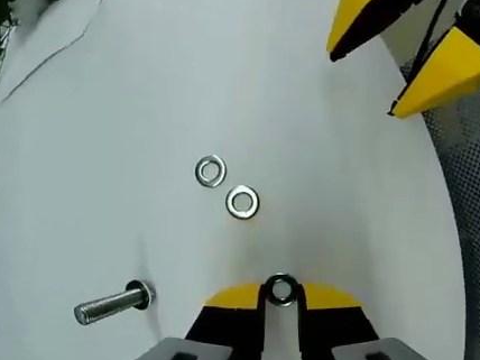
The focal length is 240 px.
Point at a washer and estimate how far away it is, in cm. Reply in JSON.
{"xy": [242, 190], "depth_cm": 13.9}
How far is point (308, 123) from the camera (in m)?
0.149
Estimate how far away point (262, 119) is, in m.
0.150
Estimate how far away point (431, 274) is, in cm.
12.4
